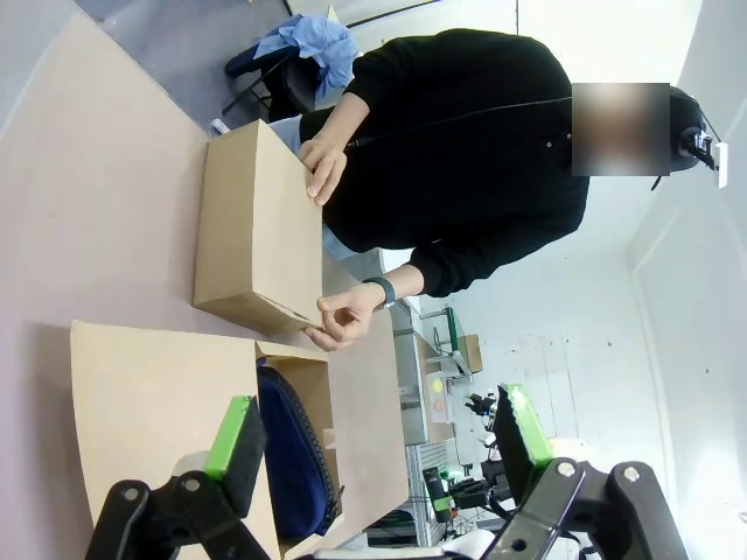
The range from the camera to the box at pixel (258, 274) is 44.3 cm.
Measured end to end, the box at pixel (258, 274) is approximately 27.0 cm.
